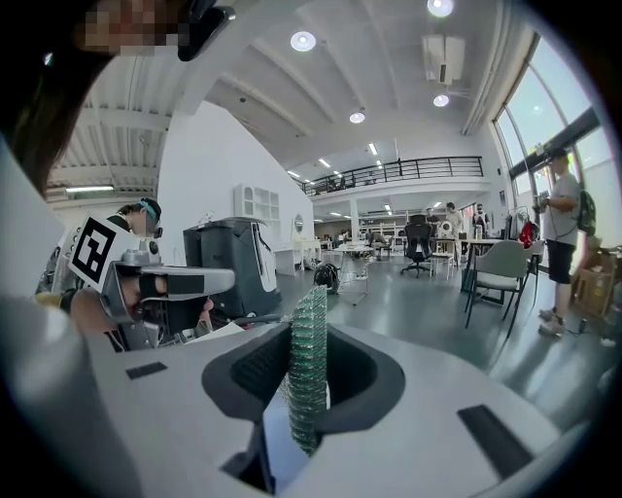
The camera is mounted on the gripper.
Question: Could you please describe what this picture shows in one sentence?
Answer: A wide fisheye view from a gripper shows a green ridged object between its jaws, with a bright, high-ceilinged workspace containing people, chairs and tables behind it.

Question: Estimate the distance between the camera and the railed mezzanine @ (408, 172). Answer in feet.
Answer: 14.8

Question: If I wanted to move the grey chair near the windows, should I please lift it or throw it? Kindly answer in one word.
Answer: Lift

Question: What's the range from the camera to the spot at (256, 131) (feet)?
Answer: 16.0

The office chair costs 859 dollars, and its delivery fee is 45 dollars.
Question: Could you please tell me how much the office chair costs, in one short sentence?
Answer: The office chair costs 859 dollars.

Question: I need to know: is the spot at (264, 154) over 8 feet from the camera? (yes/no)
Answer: yes

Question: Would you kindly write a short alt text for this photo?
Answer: Fisheye gripper view of a spacious indoor workspace with large windows.

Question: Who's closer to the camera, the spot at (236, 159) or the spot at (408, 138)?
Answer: spot at (236, 159)

